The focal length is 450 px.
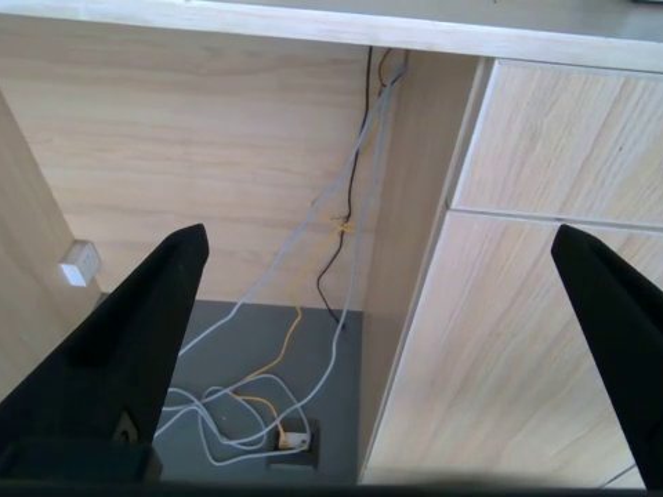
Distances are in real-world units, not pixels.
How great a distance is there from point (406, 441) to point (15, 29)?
1.00 m

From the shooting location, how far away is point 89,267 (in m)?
1.22

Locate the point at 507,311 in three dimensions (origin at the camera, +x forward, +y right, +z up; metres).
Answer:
(0.434, 0.170, -0.061)

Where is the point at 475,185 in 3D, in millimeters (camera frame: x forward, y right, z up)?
(336, 107, 46)

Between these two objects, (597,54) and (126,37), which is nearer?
(597,54)

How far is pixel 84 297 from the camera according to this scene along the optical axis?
1281 mm

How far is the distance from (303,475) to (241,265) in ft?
1.80

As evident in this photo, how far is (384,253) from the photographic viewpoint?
840mm

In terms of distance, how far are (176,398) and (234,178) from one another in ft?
1.90

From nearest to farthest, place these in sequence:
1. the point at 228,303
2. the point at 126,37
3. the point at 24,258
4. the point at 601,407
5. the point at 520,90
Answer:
1. the point at 520,90
2. the point at 601,407
3. the point at 126,37
4. the point at 24,258
5. the point at 228,303

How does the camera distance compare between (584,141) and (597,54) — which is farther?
(584,141)

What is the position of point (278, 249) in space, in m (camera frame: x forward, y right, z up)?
(1.199, -0.135, -0.004)

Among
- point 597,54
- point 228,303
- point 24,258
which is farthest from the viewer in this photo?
point 228,303

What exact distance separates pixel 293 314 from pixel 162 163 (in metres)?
0.55

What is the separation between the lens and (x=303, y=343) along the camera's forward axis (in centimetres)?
127.3

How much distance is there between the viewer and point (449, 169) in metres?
0.40

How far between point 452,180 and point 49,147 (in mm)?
987

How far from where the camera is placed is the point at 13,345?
3.387 feet

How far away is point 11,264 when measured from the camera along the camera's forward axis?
1.01 metres

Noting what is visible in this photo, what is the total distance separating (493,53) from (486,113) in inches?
2.30

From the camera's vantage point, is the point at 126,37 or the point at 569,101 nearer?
the point at 569,101

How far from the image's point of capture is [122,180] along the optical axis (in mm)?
1089

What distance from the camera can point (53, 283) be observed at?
45.10 inches
